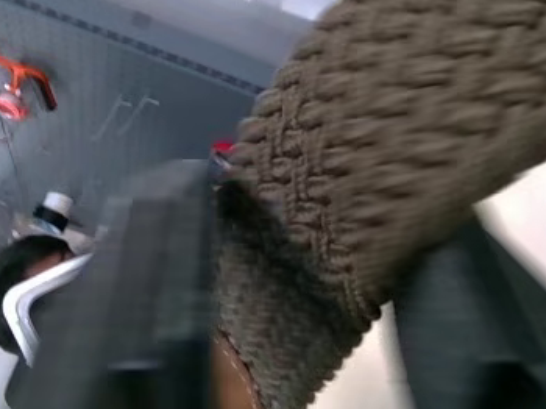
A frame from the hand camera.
Operator: Between the strap near 492,60 and the point at 490,166, what's the distance? Round it. Reply in plain English.
Robot: Between the strap near 492,60 and the point at 490,166, the distance is 1 centimetre.
Operator: I want to know how far the strap near 492,60 is from the camera. Round it. Reply in plain English.
Robot: The strap near 492,60 has a depth from the camera of 7 centimetres.
Operator: Find the distance between the point at 142,258 and the point at 372,181. Round it. Reply in plain English.
Robot: The distance from the point at 142,258 to the point at 372,181 is 3 centimetres.
Operator: Could you estimate how far the point at 361,150 is from the camera? Round it. Reply in plain English.
Robot: The point at 361,150 appears at a camera distance of 7 centimetres.
Operator: If I'm looking through this camera, how far away is the point at 490,166? Round it. Reply in plain English.
Robot: The image puts the point at 490,166 at a depth of 7 centimetres.
Operator: Measure the straight-line distance from the point at 312,125 to the point at 501,152. Round it. Reply in plain English.
Robot: The segment joining the point at 312,125 and the point at 501,152 has a length of 2 centimetres.
